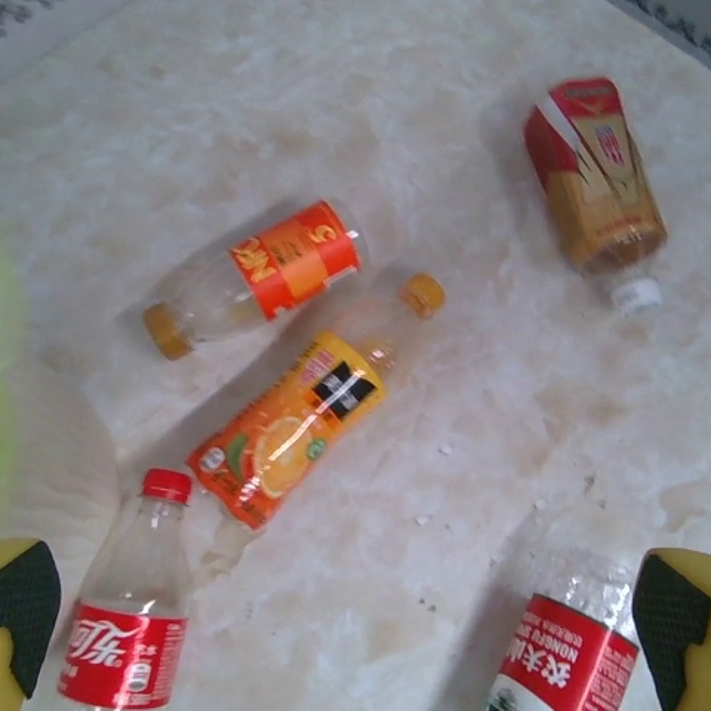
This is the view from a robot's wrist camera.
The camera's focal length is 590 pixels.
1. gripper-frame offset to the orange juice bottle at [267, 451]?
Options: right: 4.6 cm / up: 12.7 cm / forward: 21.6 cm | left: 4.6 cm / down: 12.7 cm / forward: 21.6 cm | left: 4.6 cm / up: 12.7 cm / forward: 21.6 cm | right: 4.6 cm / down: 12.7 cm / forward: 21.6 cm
left: 4.6 cm / down: 12.7 cm / forward: 21.6 cm
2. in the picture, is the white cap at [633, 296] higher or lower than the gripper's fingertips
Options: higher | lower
higher
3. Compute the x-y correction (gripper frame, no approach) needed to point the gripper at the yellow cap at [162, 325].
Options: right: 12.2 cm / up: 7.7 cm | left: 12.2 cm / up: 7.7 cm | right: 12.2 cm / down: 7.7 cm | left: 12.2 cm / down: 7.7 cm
left: 12.2 cm / down: 7.7 cm
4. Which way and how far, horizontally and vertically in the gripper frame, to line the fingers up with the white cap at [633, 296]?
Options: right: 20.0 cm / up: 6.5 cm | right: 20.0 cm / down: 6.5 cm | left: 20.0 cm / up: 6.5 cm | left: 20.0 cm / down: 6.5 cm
right: 20.0 cm / down: 6.5 cm
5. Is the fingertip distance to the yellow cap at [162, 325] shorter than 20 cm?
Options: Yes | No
No
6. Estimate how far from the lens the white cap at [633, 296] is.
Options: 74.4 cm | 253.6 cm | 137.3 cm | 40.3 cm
40.3 cm
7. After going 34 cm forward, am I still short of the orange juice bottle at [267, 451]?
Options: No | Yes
No
